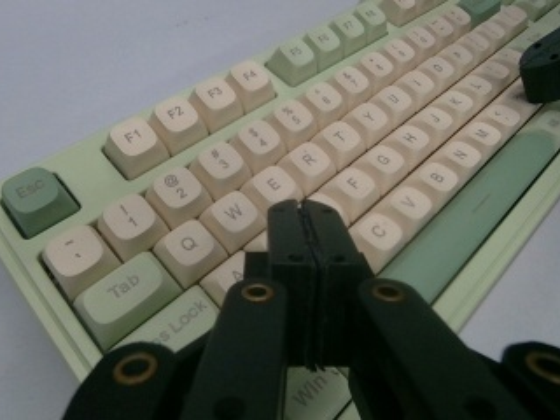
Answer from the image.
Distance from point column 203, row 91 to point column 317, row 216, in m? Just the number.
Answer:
0.088
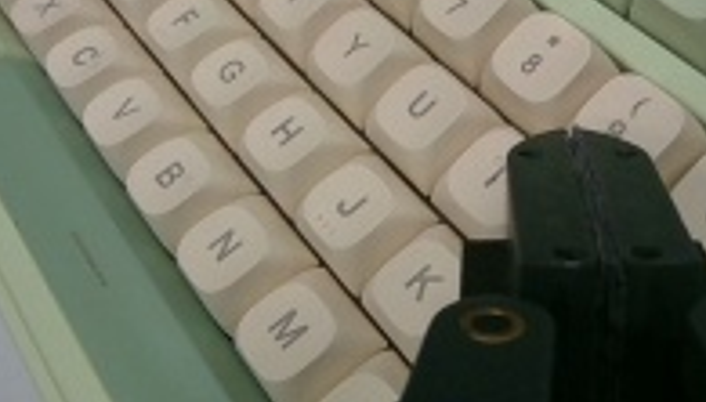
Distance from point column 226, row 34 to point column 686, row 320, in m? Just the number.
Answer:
0.112
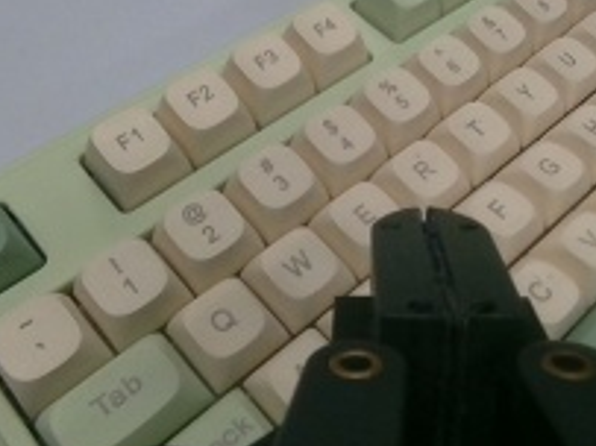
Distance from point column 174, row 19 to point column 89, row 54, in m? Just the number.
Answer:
0.031
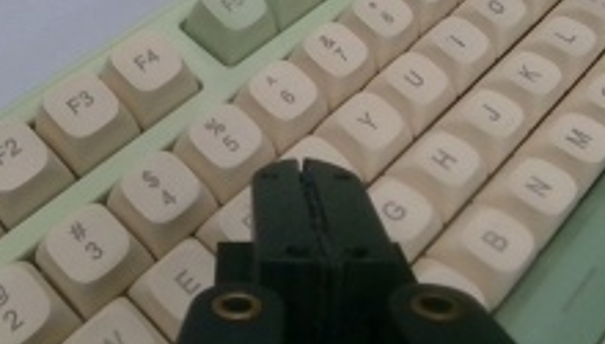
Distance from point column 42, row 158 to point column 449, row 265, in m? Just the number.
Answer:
0.088
